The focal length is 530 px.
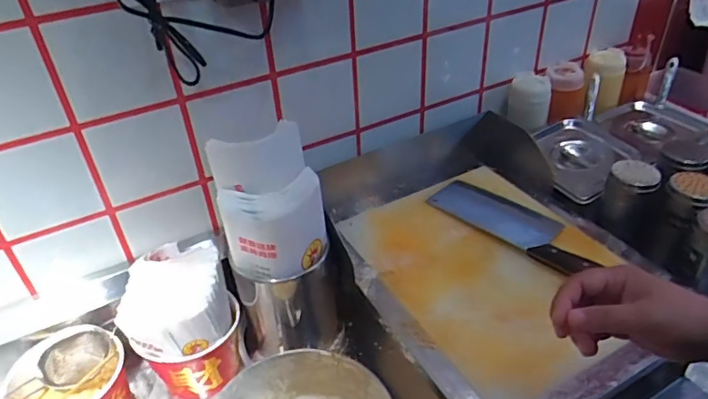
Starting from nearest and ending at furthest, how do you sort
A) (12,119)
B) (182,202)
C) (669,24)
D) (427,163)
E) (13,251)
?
1. (12,119)
2. (13,251)
3. (182,202)
4. (427,163)
5. (669,24)

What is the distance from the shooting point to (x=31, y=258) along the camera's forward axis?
647 millimetres

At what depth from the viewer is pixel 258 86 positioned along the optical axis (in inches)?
26.24

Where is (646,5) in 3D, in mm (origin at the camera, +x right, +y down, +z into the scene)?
(538, -357, 973)

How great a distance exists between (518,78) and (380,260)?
1.340 ft

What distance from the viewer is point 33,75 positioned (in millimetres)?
545

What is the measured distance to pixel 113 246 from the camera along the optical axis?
0.689 meters

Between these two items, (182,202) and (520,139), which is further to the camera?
(520,139)

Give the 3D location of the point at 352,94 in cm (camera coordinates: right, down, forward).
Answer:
(-0.2, -15.3, 76.9)

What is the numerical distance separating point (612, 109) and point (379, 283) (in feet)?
1.895

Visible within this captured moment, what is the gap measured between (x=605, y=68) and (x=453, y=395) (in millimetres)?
669

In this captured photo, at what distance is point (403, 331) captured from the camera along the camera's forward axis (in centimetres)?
60.5

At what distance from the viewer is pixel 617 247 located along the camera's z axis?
27.51 inches

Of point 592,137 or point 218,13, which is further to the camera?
point 592,137

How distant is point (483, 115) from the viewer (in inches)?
33.00

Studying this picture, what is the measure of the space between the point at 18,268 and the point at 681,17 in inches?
46.31

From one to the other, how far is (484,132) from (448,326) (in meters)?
0.364

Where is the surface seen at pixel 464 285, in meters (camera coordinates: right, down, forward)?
(0.137, 0.106, 0.653)

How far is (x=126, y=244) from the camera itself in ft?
2.281

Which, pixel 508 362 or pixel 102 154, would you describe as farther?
pixel 102 154

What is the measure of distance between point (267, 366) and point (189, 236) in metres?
0.224

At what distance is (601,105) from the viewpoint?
943 millimetres

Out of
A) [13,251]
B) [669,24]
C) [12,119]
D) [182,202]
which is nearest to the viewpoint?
[12,119]
